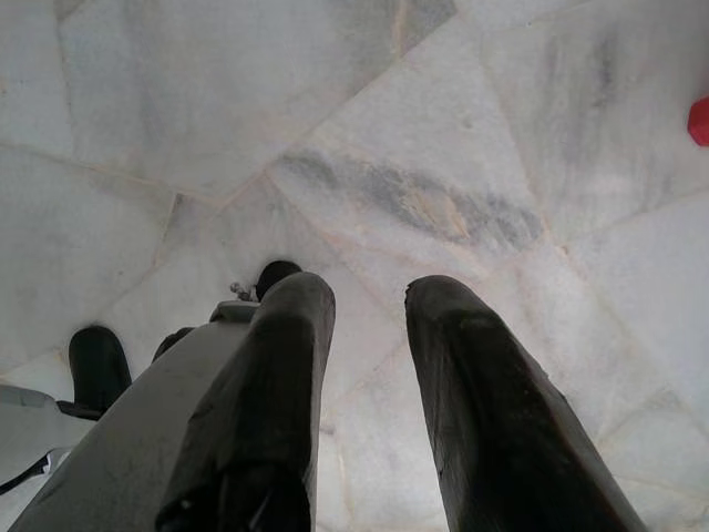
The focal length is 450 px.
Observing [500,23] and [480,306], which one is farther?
[500,23]

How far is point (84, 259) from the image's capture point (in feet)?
2.068

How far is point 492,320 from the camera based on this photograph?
8.1 cm

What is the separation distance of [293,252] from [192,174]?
7.04 inches

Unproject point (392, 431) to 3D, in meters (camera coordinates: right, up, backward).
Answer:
(0.057, -0.253, -0.670)

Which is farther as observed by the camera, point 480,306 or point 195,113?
point 195,113

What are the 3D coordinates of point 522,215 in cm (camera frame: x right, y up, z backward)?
(24.6, 6.9, -65.7)

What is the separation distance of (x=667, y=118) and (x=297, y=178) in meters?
0.556

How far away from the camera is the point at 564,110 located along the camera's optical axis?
0.650 m

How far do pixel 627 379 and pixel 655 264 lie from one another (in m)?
0.183

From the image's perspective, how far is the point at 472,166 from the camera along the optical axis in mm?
647

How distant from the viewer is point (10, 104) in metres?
0.612

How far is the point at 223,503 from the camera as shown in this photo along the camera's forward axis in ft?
0.223

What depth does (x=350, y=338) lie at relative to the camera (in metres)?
0.655

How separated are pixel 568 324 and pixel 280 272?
0.438 m

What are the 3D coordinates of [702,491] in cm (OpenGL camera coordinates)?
(55.4, -36.4, -71.1)

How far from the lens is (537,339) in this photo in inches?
26.53

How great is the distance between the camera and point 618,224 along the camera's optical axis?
26.28 inches

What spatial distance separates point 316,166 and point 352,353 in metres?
0.274

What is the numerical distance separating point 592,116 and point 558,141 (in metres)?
0.062
